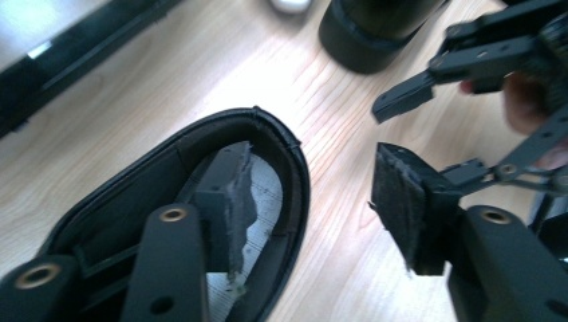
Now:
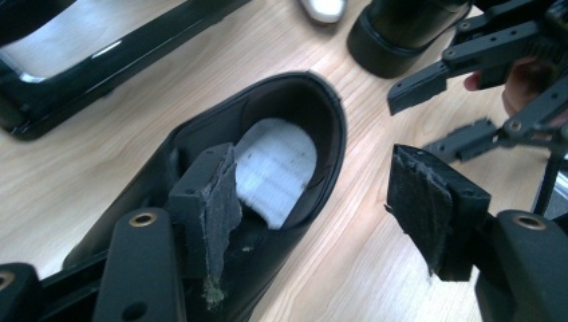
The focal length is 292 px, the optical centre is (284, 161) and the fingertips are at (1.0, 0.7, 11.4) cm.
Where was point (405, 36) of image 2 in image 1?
[386, 26]
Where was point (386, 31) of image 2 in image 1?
[364, 20]
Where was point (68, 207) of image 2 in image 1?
out of view
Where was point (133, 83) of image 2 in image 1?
[54, 108]
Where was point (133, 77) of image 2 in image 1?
[51, 101]
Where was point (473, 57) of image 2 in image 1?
[462, 69]
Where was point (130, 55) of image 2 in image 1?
[45, 73]
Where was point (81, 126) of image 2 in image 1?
out of view
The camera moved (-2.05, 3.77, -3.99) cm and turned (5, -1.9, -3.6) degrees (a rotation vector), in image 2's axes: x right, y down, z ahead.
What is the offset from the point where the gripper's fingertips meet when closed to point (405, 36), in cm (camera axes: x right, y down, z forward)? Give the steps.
Match in image 1: (386, 26)
Lens distortion: small
Corrected for the turn = (386, 26) rotated by (-5, 1.9, 3.6) degrees = (401, 61)
Shift in y = 61 - 36 = 25 px
Pixels from centre = 61 - 161 = -100 px
Depth = (focal length × move down - pixels from centre × move ahead) / shift = (292 × 3.77 - (-100) × (-3.99)) / 25 = (1100.84 - 399) / 25 = 701.84 / 25 = 28.1 cm
Right of the camera = (x - centre x) × depth / focal length = (405 - 284) × 28.1 / 292 = 11.6 cm
Down from the camera = (y - centre y) × depth / focal length = (36 - 161) × 28.1 / 292 = -12.0 cm
From the fingertips = (right, down, depth) - fingertips = (11.6, -12.0, 28.1) - (1.0, 0.7, 11.4) = (10.6, -12.7, 16.7) cm
Would closing now pinch that exact spot? no
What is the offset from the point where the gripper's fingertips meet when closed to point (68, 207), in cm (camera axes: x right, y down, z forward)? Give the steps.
Match in image 1: out of view, so can't triangulate
Estimated depth ≈ 19.8 cm
Right of the camera ≈ -14.8 cm
Down from the camera ≈ 3.2 cm
From the fingertips = (right, down, depth) - fingertips = (-14.8, 3.2, 19.8) - (1.0, 0.7, 11.4) = (-15.8, 2.5, 8.4) cm
Would closing now pinch that exact spot? no
